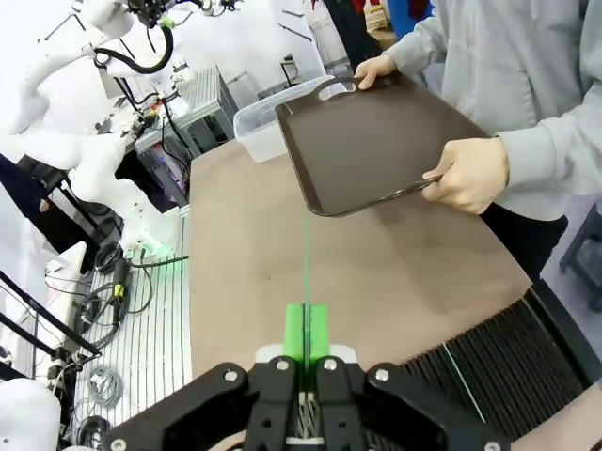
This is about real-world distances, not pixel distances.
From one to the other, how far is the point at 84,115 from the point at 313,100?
9.900 feet

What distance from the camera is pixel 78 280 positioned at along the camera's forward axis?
108.3 cm

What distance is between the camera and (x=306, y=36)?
1725mm

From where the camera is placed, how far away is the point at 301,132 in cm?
62.0

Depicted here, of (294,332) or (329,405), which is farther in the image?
(294,332)

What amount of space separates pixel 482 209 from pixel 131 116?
243.6cm

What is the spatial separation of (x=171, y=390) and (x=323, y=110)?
714 mm

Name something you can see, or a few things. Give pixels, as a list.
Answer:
- PCB [307, 272]

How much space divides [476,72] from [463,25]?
0.085m

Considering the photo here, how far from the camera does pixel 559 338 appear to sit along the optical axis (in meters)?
0.348

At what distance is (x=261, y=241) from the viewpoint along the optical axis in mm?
721

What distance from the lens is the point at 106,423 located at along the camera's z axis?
2.210ft

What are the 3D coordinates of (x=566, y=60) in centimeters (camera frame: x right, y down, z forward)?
(36.0, -23.5, 30.6)

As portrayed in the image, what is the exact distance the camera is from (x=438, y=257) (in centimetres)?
54.6

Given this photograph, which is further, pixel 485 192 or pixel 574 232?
pixel 574 232

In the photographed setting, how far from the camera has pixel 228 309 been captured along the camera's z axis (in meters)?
0.630

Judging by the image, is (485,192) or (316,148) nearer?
(485,192)

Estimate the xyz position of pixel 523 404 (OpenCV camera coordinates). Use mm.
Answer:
(291, 223, 330)
